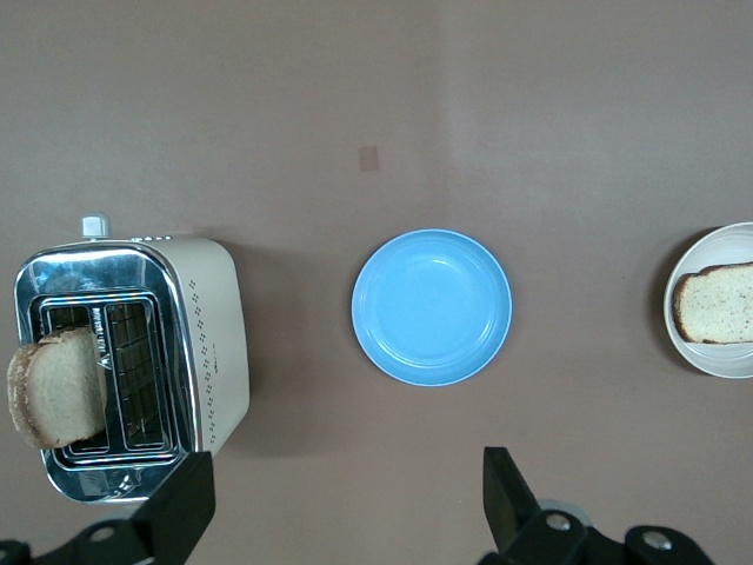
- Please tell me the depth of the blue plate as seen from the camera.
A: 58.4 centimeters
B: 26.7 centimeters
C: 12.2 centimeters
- A
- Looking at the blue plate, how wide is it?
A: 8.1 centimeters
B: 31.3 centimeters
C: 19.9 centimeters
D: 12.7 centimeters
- C
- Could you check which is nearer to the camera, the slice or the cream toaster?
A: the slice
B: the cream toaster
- B
